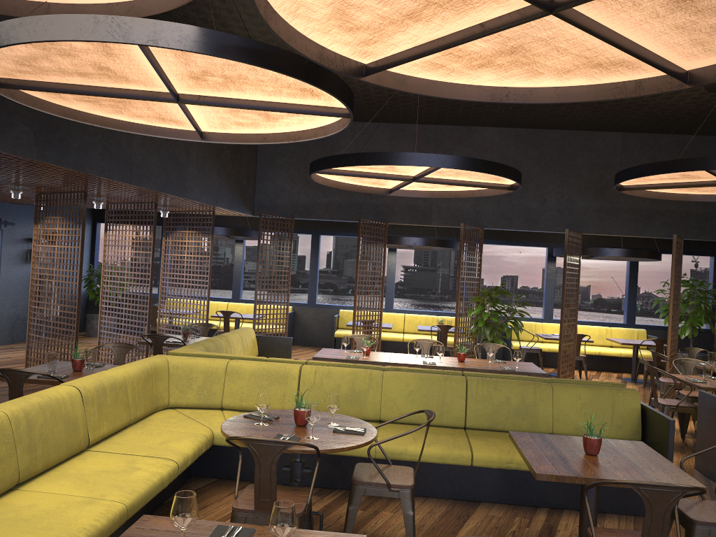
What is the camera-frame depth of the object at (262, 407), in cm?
404.4
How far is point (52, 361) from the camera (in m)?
5.28
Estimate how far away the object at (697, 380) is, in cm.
719.0
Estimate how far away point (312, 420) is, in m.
3.74
